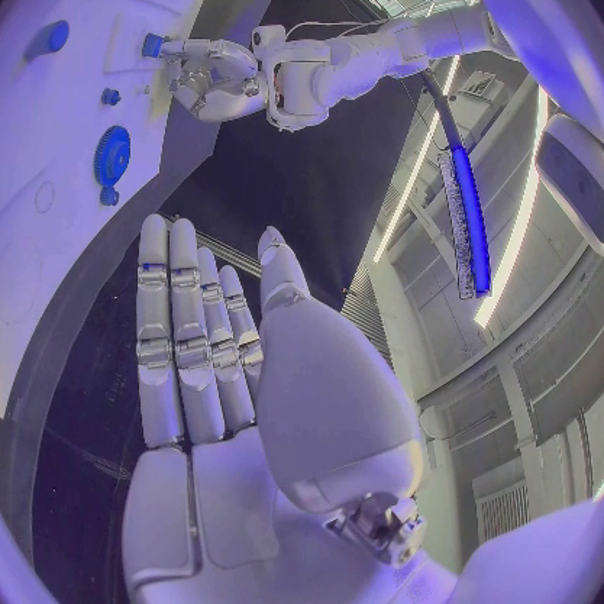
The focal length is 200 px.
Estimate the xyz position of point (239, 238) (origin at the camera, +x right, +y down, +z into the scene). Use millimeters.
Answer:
(-382, -317, 1148)

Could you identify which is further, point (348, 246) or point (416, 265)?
point (416, 265)

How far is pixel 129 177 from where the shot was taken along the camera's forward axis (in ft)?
0.681

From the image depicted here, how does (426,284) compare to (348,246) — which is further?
(426,284)

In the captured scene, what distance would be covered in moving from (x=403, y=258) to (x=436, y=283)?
649mm

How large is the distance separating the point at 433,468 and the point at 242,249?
2.389 m

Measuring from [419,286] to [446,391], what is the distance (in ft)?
5.095

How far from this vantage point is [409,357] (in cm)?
205.0

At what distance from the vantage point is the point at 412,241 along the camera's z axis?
2.897m

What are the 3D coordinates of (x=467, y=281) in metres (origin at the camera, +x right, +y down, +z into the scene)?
(0.470, -0.048, 0.444)

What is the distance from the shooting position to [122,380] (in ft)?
1.782

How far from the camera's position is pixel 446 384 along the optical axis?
5.277ft

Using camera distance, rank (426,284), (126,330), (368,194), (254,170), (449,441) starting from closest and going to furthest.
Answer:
(126,330) → (254,170) → (368,194) → (449,441) → (426,284)

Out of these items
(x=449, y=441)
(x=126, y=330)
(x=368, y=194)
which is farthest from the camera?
(x=449, y=441)

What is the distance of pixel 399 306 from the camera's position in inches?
97.31

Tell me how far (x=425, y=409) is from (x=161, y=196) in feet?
7.878

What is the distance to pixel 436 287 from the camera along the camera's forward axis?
8.445 feet

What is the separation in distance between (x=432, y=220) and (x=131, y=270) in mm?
3058

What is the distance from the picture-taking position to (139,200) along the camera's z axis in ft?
0.890

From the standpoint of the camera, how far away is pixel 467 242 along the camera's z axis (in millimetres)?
446

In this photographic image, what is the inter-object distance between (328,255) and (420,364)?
1.757 metres

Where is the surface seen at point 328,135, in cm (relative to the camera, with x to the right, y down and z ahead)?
(16.8, -82.6, 104.7)

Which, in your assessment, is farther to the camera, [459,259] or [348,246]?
[348,246]
